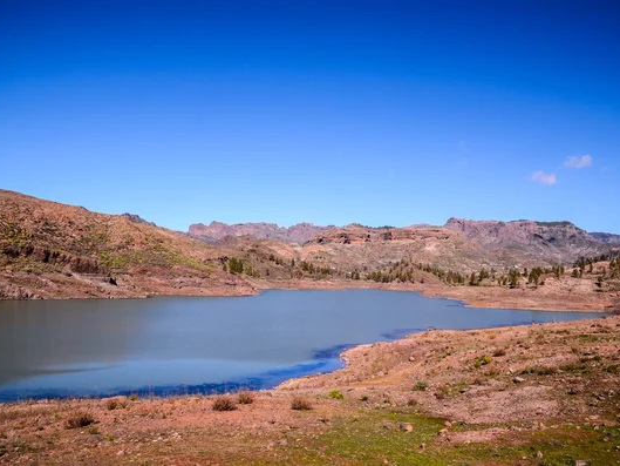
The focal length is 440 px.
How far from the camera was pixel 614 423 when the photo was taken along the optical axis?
50.9 feet

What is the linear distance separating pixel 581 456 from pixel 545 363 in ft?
46.5

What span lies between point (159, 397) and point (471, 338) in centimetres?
2846

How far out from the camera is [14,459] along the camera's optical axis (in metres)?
14.0

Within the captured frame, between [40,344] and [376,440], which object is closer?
[376,440]

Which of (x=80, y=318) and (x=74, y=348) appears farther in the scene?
(x=80, y=318)

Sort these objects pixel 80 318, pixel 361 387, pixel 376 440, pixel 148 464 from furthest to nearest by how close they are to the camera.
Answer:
pixel 80 318
pixel 361 387
pixel 376 440
pixel 148 464

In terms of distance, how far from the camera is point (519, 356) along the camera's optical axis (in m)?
29.3

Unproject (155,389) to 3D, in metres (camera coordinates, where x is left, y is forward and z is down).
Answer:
(11.46, 33.27, 11.59)

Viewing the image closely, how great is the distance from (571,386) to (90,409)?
23.3 meters

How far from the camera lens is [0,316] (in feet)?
213

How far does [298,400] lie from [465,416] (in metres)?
7.78

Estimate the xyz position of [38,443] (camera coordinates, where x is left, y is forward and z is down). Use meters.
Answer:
(9.59, 15.94, 7.42)

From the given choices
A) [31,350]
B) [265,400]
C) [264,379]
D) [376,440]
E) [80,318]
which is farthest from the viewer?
[80,318]

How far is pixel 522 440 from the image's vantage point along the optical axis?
14870 millimetres

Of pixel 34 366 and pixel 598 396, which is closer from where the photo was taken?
pixel 598 396

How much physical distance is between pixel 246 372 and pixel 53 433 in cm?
2361

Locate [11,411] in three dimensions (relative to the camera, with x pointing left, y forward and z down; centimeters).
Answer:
(1433, 2170, 856)

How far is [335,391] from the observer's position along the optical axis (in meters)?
26.5

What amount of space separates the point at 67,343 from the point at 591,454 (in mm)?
51452

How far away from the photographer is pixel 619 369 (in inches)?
840

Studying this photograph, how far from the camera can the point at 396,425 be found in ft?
60.6

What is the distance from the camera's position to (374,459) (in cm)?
1388
